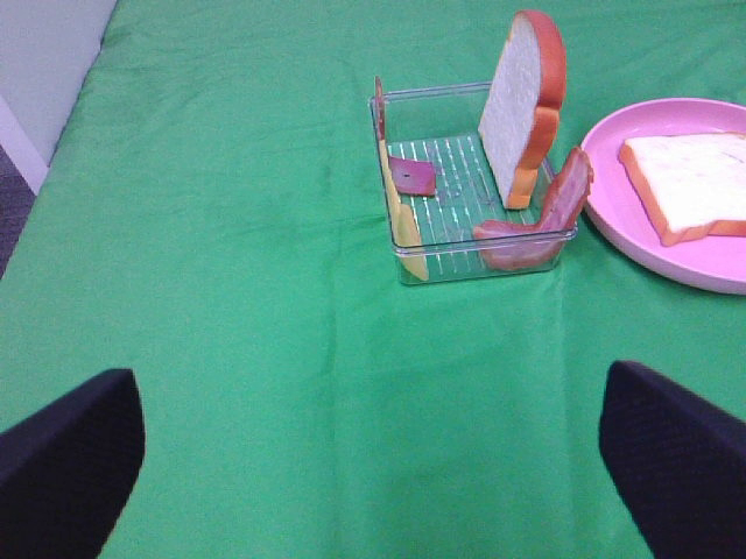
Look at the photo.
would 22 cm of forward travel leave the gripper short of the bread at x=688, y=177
Yes.
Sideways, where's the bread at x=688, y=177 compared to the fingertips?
That's 10.3 in right.
